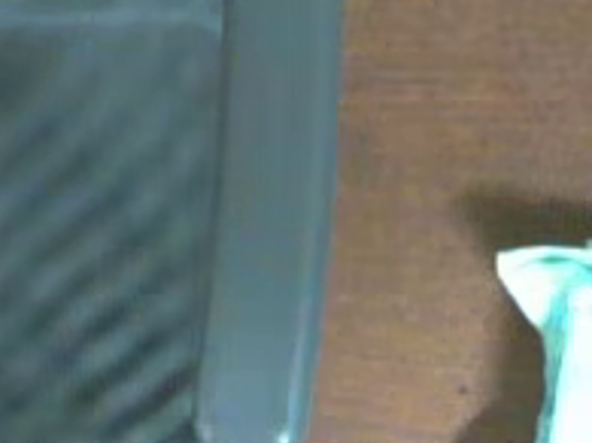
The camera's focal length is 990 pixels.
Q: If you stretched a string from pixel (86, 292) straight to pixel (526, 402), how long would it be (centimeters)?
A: 18.2 cm
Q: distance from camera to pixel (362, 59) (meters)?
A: 0.447 m
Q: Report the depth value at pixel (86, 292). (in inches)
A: 16.6 in
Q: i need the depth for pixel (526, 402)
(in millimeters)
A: 423 mm
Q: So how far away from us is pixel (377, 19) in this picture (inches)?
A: 17.7 in
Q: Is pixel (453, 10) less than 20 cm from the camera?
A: Nope
